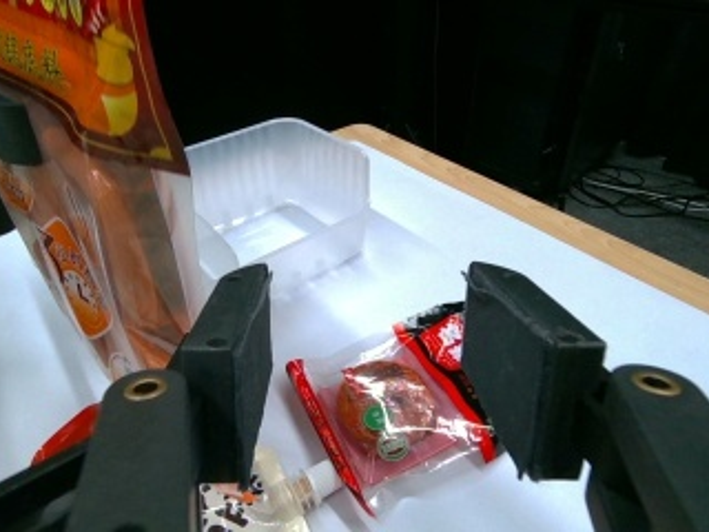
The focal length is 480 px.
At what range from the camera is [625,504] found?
63mm

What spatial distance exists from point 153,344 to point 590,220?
5.810 ft

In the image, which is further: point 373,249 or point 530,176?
point 530,176

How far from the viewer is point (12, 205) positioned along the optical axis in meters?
0.206

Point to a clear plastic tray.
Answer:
(286, 200)

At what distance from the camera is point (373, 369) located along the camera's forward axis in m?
0.319

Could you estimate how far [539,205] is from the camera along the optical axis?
1.787 feet

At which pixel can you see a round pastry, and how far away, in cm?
(391, 413), 29.0 cm

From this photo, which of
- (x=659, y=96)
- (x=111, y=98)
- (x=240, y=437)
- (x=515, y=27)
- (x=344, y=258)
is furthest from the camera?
(x=659, y=96)

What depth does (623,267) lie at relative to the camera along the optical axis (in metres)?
0.449

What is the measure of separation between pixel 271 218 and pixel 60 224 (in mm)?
318

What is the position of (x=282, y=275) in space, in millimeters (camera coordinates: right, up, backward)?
(-59, -8, -389)

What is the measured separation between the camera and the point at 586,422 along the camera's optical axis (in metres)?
0.071

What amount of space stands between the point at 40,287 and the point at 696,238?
1848mm

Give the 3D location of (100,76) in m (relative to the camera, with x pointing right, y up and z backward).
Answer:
(-0.069, 0.052, -0.126)

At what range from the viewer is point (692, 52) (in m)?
1.706

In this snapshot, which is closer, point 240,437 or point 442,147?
point 240,437

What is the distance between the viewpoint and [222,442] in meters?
0.073

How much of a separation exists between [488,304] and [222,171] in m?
0.407
